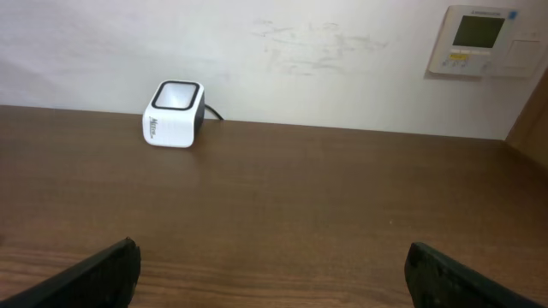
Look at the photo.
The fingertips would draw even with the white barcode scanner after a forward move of 39.9 cm.
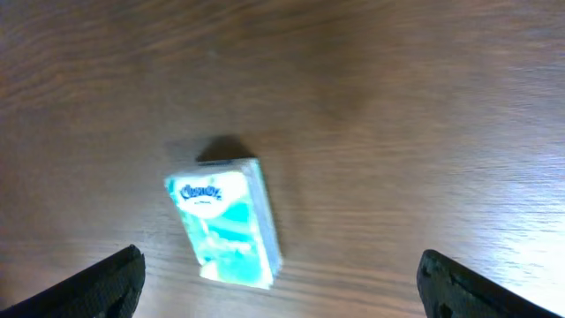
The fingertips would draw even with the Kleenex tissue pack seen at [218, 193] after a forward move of 5.9 cm.
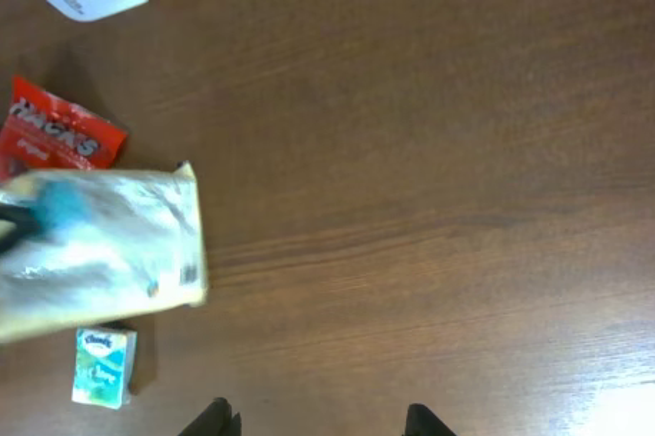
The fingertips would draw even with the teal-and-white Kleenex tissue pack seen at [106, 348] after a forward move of 29.4 cm.
